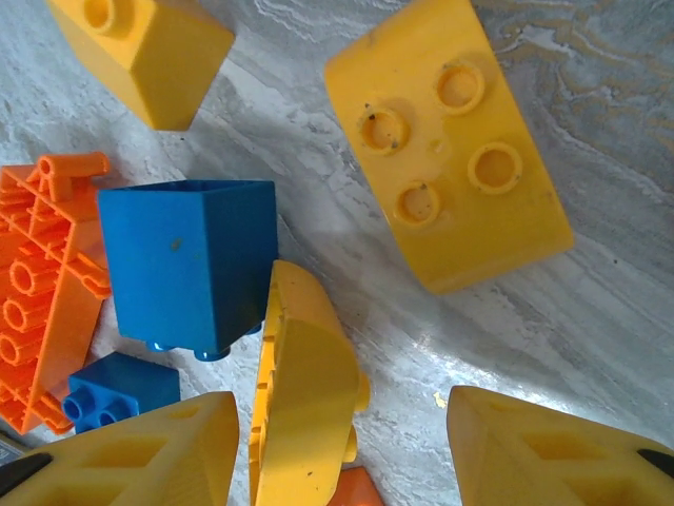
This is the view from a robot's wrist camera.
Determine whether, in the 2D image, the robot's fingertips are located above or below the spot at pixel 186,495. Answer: above
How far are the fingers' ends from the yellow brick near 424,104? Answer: 67 millimetres
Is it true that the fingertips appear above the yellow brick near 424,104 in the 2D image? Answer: no
